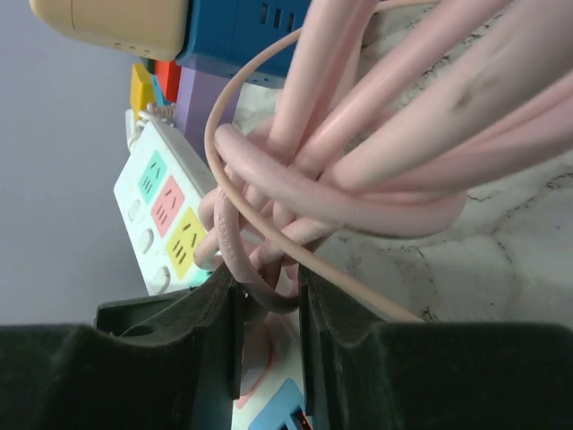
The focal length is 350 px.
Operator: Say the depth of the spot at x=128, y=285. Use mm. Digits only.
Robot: 744
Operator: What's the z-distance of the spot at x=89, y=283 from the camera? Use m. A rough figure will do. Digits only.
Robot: 0.70
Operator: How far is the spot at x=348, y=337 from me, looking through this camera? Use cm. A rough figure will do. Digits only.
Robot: 7
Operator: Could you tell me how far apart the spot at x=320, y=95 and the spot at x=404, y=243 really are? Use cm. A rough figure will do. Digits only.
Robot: 13
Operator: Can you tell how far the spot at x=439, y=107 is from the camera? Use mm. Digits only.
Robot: 63
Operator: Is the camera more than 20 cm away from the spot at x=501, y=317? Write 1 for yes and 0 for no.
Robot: 0
